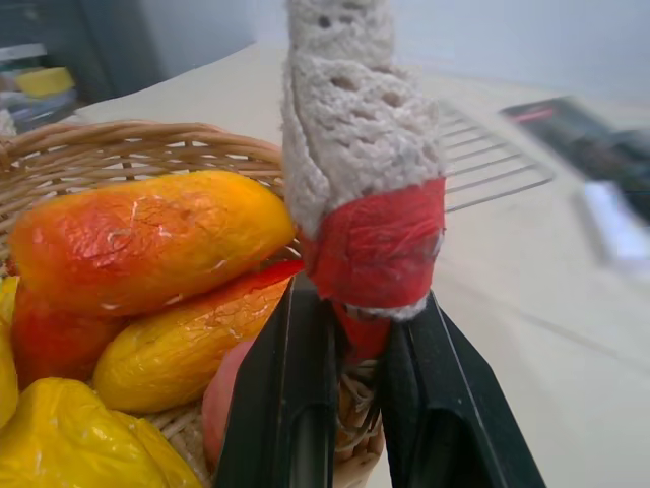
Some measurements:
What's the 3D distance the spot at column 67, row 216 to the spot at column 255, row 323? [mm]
81

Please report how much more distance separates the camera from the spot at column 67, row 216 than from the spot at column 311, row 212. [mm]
85

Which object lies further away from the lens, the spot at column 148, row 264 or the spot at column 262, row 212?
spot at column 262, row 212

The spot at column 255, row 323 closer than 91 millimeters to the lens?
nope

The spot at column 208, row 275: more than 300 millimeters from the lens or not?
nope

